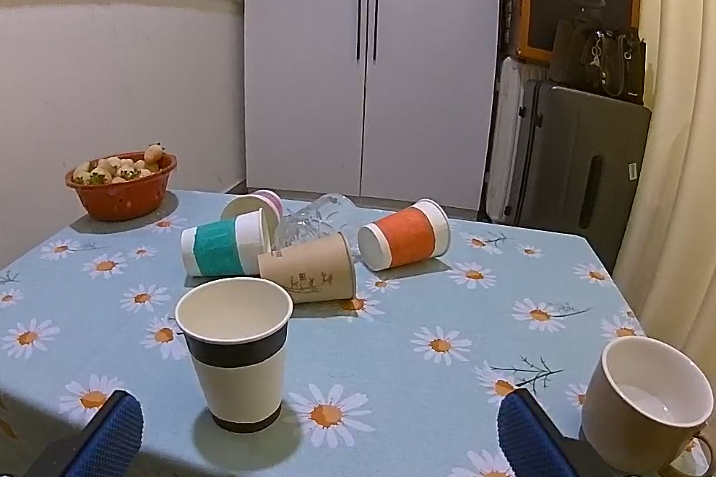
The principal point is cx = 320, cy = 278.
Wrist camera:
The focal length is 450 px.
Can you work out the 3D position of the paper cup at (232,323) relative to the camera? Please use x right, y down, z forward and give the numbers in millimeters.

(-57, 33, 292)

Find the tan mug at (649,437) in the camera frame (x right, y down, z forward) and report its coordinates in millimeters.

(211, 104, 209)

